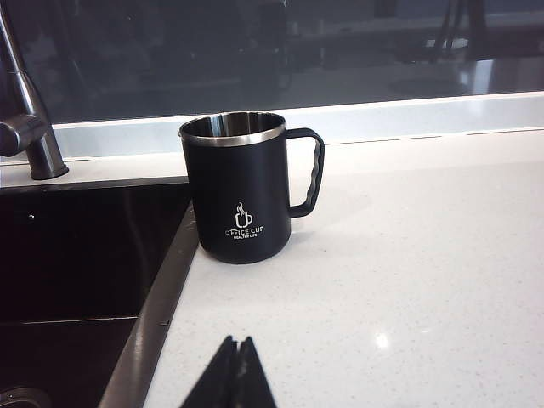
Is the mug @ (241, 187) or the surface at (12, 14) the nearer one? Reply in plain English.
Closer: the mug @ (241, 187)
Is the surface at (328, 366) or the surface at (1, 208) the nearer one? Reply in plain English.
Closer: the surface at (328, 366)
Is the surface at (362, 116) or the surface at (205, 285) the nearer one? Reply in plain English.
Closer: the surface at (205, 285)
In three-dimensional space, how far apart are the surface at (1, 208) and the surface at (205, 285)? Reply in plain English.
approx 355 millimetres
